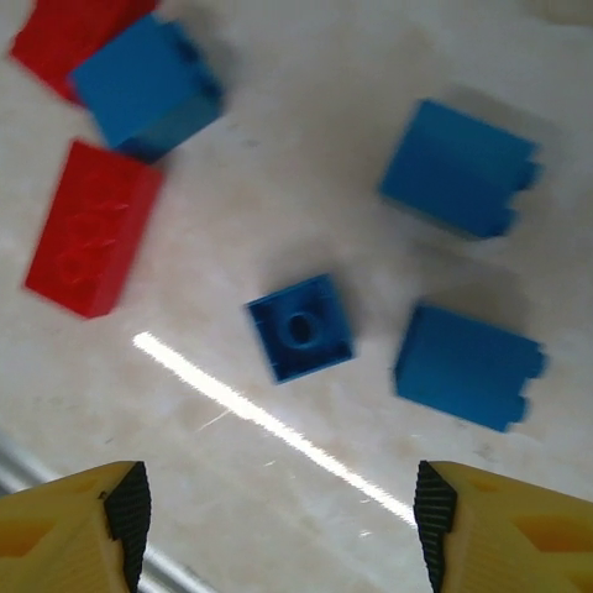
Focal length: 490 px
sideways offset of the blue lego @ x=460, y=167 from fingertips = 6 centimeters to the right
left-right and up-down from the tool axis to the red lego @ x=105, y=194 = 7 centimeters to the left, 3 centimeters up
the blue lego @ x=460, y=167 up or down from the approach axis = up
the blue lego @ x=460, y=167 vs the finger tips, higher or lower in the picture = higher
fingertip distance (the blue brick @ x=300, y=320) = 9 centimeters
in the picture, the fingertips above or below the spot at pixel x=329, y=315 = below
